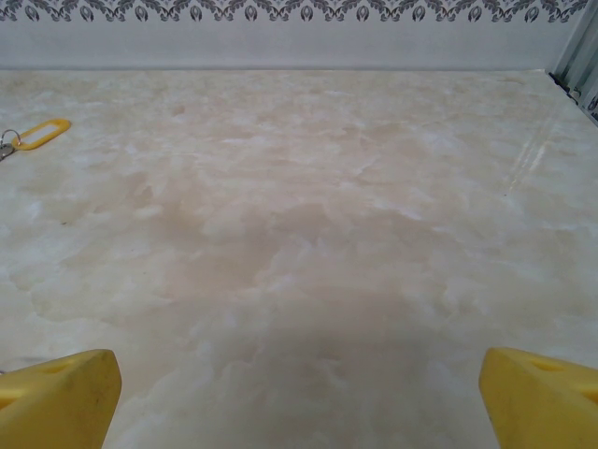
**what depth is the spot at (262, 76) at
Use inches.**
~15.0 in.

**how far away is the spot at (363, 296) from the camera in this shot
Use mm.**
~202 mm.

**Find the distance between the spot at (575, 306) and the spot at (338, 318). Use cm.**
~12.9 cm.

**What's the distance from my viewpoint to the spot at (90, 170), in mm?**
~277 mm.

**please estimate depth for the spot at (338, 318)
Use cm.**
~19.3 cm.

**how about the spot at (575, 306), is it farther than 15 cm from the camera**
Yep.

